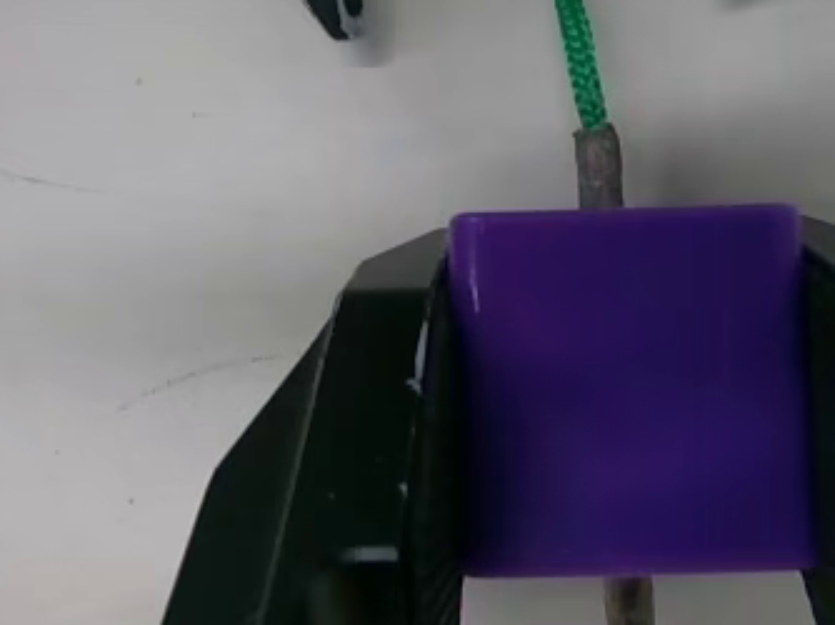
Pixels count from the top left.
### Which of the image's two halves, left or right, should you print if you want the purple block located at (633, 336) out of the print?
left

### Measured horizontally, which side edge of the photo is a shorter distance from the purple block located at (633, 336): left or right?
right

